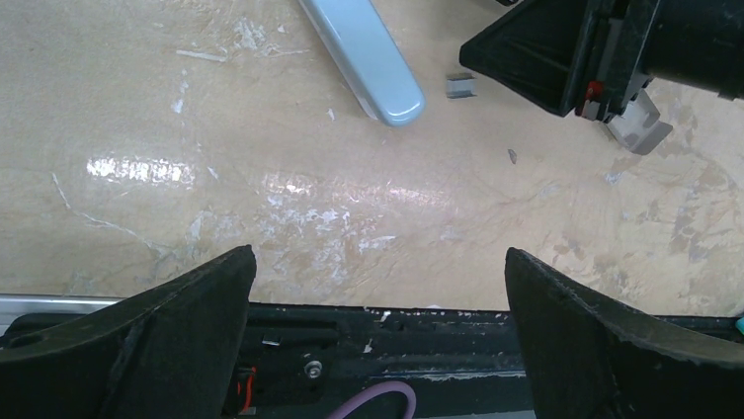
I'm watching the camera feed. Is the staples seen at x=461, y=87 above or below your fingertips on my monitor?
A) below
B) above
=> B) above
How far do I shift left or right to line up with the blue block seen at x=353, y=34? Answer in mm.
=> Left 18 millimetres.
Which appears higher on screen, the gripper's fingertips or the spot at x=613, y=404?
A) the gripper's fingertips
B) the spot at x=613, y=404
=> A) the gripper's fingertips
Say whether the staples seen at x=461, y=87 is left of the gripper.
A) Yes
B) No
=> B) No
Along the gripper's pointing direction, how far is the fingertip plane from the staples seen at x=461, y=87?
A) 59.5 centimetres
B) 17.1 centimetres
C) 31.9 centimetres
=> B) 17.1 centimetres
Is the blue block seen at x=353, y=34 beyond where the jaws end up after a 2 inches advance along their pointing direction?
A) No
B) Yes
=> B) Yes
